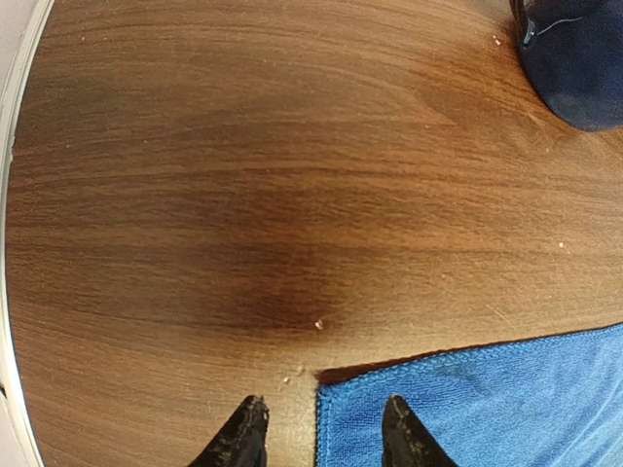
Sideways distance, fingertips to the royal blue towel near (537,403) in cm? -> Right: 12.1 cm.
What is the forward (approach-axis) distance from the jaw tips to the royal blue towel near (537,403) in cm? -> 3.0 cm.
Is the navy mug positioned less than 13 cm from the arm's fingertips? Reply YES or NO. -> NO.
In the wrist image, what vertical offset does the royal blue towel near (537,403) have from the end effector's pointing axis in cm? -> Down: 5.3 cm.
